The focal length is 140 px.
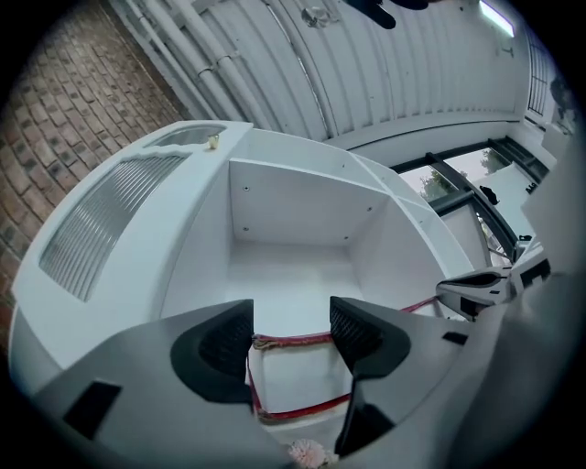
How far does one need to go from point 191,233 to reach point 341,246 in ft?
1.598

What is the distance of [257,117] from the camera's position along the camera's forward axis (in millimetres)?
895

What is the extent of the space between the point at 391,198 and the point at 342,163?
330 mm

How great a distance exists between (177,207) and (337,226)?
402 millimetres

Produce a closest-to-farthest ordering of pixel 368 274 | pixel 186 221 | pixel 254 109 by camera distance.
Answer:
1. pixel 186 221
2. pixel 368 274
3. pixel 254 109

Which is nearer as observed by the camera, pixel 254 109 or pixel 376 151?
pixel 254 109

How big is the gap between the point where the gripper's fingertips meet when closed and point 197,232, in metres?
0.132

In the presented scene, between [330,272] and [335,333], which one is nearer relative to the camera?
[335,333]

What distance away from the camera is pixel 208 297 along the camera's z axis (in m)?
0.167

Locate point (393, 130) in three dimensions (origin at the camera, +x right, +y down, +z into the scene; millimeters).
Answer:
(1265, -1272, 1267)

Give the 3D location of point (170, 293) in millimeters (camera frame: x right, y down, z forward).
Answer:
(-98, 50, 85)

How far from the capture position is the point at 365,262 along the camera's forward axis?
1.354ft

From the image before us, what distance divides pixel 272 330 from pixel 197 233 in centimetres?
28.9

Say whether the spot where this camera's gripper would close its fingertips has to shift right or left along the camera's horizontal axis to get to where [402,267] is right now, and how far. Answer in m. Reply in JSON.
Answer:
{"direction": "right", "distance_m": 0.266}

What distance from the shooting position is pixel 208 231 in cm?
18.0

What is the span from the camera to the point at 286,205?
34.2 centimetres

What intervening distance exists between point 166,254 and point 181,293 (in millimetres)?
46

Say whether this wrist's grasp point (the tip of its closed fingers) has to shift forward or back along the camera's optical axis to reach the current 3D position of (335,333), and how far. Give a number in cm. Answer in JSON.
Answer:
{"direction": "back", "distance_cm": 2.9}

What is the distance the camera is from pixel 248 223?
0.376 m

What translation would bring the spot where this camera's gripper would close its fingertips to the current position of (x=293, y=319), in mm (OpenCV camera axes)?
(-4, 171, 211)

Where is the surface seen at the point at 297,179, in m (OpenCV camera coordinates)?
(0.011, -0.115, 0.290)

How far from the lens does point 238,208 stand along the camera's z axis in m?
0.329

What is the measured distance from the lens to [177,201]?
121 millimetres

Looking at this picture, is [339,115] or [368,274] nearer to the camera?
[368,274]

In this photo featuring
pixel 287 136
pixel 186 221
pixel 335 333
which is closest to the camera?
pixel 335 333

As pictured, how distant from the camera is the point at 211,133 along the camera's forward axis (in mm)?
370

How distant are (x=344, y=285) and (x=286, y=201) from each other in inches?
12.62
